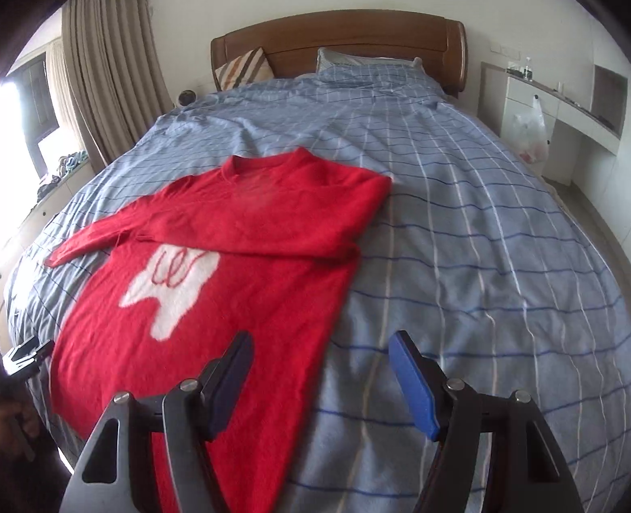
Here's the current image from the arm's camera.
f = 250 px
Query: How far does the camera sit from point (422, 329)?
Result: roughly 0.169 meters
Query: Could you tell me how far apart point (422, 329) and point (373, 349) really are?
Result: roughly 0.042 meters
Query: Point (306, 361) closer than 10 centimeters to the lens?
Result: nope
